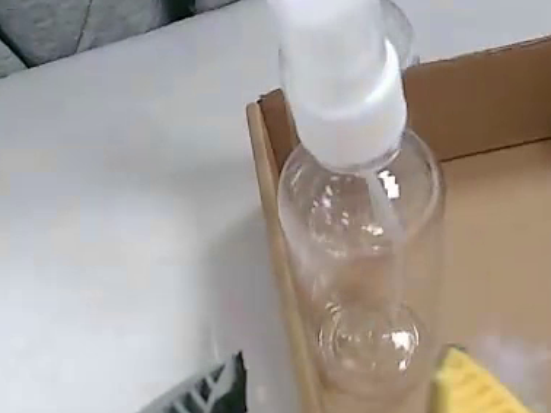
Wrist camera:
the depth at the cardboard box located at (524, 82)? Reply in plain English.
The cardboard box located at (524, 82) is at a depth of 0.281 metres.
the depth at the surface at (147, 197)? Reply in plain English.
The surface at (147, 197) is at a depth of 0.326 metres.
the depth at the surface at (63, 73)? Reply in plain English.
The surface at (63, 73) is at a depth of 0.398 metres.
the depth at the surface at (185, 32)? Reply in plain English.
The surface at (185, 32) is at a depth of 0.402 metres.
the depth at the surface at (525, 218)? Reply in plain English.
The surface at (525, 218) is at a depth of 0.276 metres.
